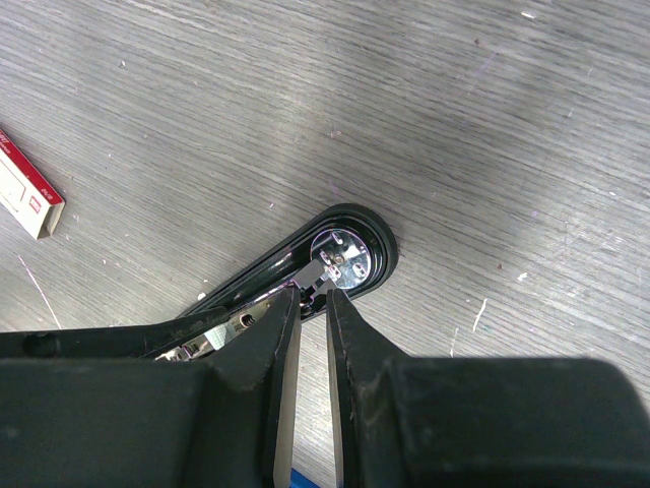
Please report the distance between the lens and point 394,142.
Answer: about 15.7cm
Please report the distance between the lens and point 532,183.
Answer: about 14.2cm
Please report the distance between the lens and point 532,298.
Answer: about 15.8cm
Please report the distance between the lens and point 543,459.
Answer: about 2.9cm
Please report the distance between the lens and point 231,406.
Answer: about 4.6cm
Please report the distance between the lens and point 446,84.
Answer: about 14.1cm
